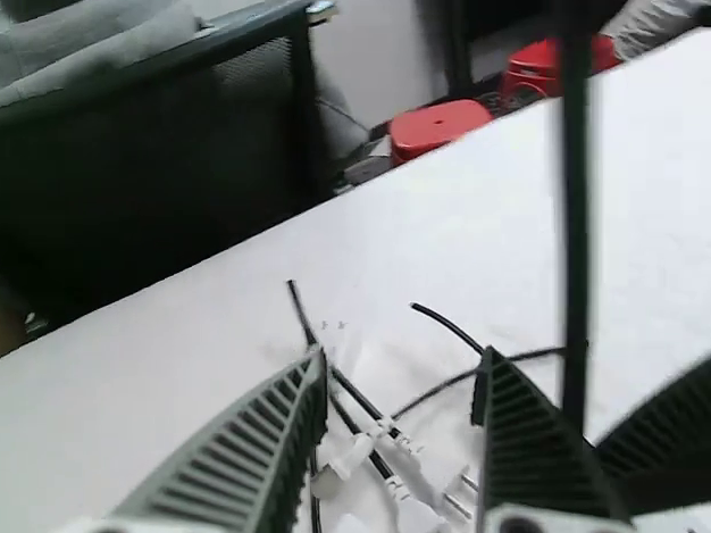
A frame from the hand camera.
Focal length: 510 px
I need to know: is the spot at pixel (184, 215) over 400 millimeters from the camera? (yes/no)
Yes
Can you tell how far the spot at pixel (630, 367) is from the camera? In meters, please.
0.283 meters
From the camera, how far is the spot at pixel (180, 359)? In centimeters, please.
40.0 centimeters
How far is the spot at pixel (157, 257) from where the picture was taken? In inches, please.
28.3 inches
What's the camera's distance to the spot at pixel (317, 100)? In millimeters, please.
702 millimeters
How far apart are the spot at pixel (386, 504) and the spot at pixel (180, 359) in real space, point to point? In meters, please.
0.212 meters
